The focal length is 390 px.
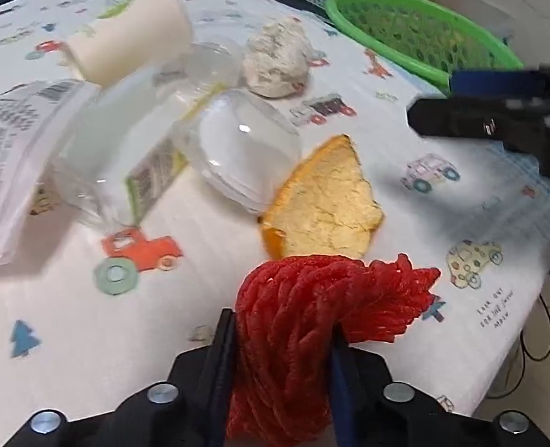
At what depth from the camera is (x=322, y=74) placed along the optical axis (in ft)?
1.02

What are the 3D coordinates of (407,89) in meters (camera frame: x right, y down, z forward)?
(0.117, -0.118, 0.315)

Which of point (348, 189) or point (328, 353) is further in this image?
point (348, 189)

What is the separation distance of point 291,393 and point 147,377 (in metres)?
0.07

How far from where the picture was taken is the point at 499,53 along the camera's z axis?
17.38 inches

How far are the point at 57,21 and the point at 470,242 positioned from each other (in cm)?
47.3

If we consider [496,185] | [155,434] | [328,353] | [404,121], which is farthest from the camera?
[404,121]

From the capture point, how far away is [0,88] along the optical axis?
0.877ft

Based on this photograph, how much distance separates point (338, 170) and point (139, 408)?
156 mm

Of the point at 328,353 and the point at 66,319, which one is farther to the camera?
the point at 66,319

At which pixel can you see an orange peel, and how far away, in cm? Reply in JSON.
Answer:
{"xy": [327, 204], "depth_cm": 19.3}

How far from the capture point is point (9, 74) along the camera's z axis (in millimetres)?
283

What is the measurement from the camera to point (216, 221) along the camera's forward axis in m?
0.20

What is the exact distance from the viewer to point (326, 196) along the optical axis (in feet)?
0.64

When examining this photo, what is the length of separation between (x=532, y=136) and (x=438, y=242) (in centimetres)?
10.4

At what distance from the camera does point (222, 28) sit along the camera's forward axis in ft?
1.17

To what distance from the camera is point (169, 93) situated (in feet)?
0.68

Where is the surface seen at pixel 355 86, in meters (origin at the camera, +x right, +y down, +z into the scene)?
(0.068, -0.115, 0.308)
